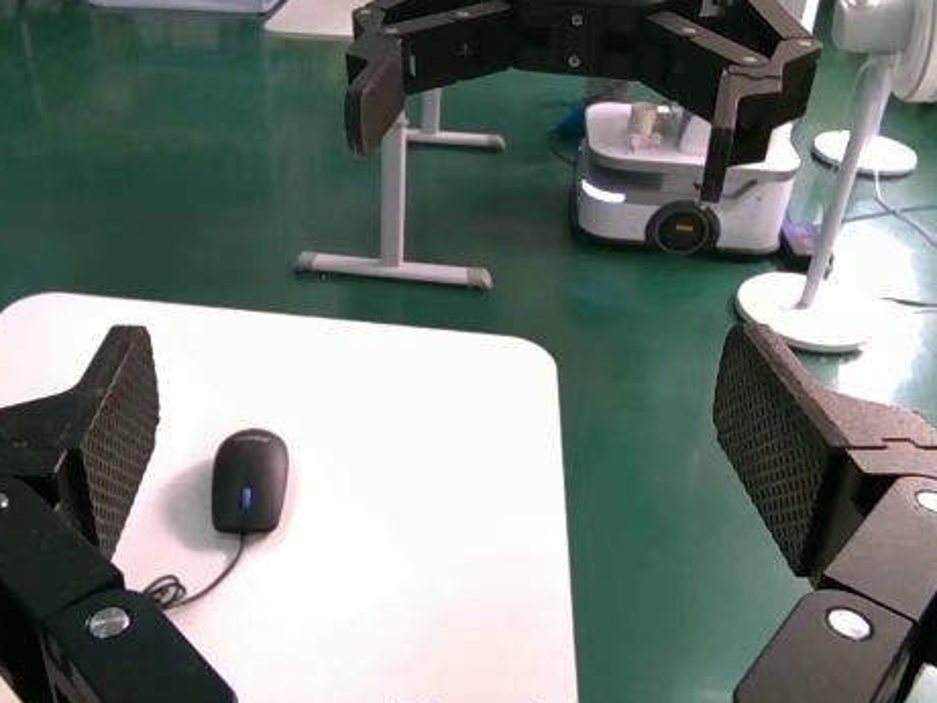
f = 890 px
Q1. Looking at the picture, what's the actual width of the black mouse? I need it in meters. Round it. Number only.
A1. 0.06

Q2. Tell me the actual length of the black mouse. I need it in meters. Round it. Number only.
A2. 0.08

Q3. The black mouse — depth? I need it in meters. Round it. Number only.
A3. 0.71

